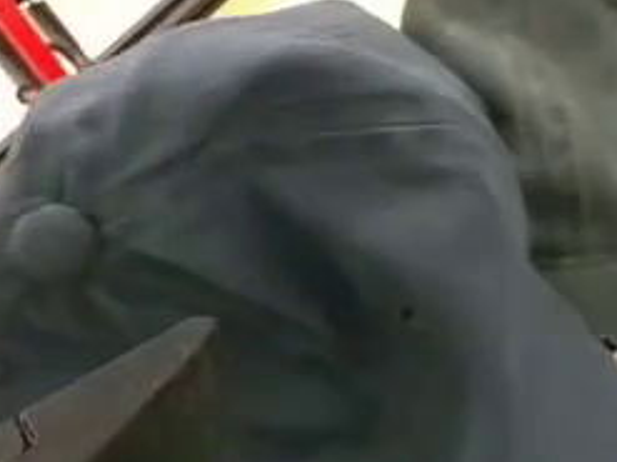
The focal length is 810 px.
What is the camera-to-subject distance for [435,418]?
6.09 inches

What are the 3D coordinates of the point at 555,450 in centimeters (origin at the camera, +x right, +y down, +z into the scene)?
(6.0, 5.4, 19.3)

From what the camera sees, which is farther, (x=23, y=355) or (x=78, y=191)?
(x=23, y=355)

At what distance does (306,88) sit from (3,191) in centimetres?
5.5

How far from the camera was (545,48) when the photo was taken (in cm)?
23.3

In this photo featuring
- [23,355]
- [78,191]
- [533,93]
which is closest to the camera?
[78,191]

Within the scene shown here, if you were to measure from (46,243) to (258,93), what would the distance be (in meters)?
0.044

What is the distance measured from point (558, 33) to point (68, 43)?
21.9 centimetres

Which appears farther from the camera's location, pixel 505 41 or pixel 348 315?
pixel 505 41

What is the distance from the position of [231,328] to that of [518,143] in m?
0.109

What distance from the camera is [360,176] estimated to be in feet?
0.480

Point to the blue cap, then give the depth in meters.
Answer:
(288, 250), 0.152 meters

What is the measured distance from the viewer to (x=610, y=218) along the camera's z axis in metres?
0.226

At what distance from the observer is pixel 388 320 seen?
150 millimetres

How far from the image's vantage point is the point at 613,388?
21.5 cm

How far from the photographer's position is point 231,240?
0.151 metres

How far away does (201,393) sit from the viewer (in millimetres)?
95

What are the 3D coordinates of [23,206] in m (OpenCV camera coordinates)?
(-0.048, -0.004, 0.140)
